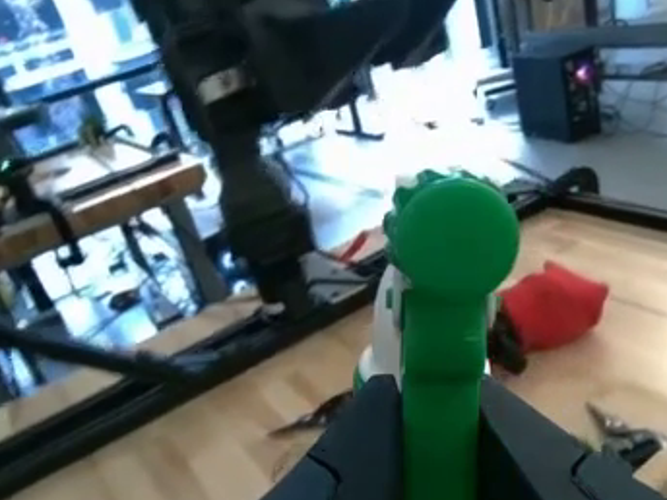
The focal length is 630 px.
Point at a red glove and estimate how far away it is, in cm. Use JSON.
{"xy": [553, 301], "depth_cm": 54.5}
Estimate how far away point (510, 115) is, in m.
4.28
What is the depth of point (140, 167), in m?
1.63
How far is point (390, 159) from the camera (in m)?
4.09
